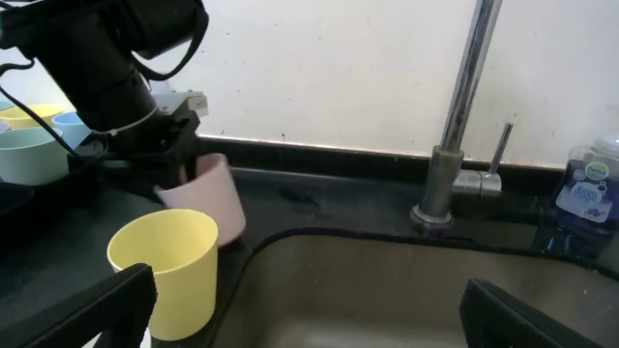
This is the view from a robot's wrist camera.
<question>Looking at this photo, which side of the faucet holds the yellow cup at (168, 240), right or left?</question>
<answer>left</answer>
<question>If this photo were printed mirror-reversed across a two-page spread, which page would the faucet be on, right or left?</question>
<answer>left</answer>
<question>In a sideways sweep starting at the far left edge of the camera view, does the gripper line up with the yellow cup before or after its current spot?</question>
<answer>before</answer>
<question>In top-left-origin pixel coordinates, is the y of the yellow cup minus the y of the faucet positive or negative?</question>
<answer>positive</answer>
